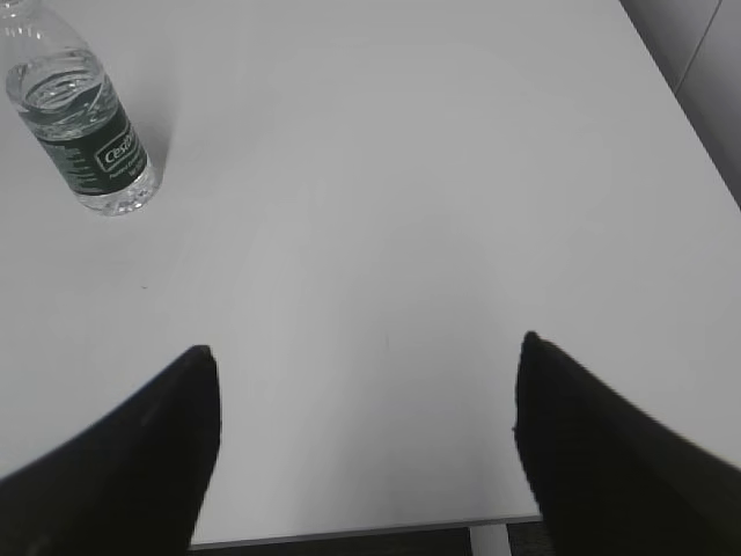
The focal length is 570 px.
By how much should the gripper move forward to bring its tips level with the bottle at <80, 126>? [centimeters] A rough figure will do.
27
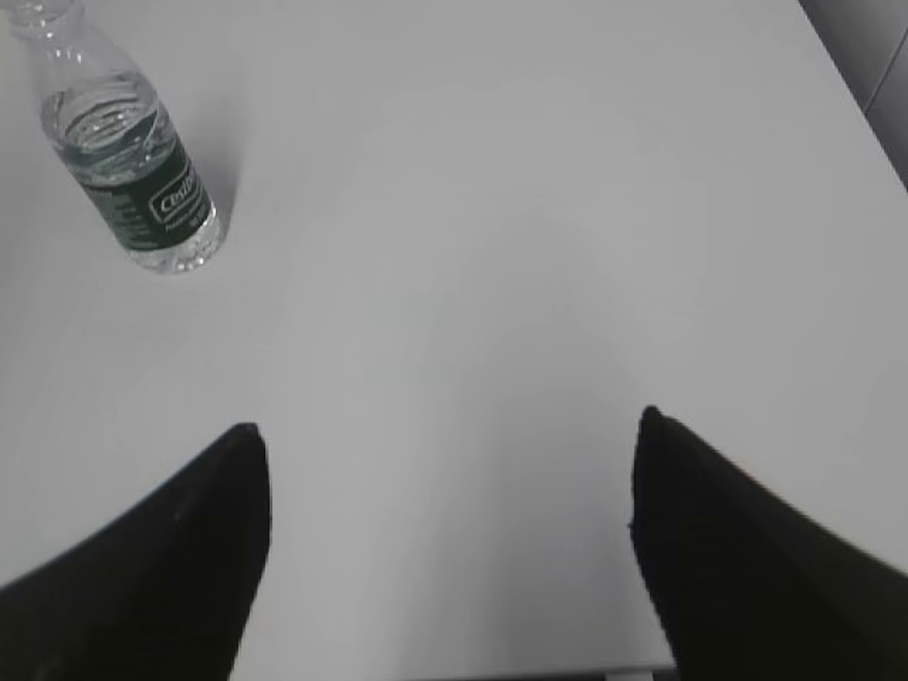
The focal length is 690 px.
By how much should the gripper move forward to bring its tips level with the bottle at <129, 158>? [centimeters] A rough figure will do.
27
